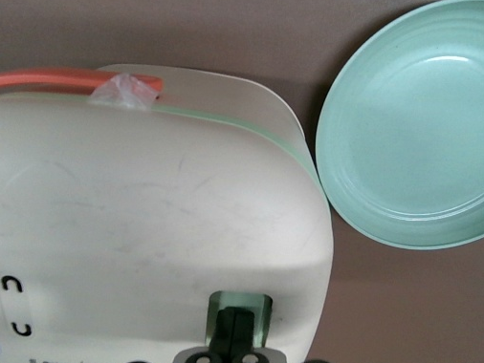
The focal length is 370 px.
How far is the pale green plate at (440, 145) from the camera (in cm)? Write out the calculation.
Actual span ≈ 19.8 cm
Opposite edges: (440, 1), (440, 247)
Apparent span = 247 − 1 = 246 px
Depth = focal length × actual span / apparent span = 370 × 19.8 / 246 = 29.8 cm
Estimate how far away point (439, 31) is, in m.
0.259
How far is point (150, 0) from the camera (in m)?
0.267
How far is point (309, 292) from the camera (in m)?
0.153
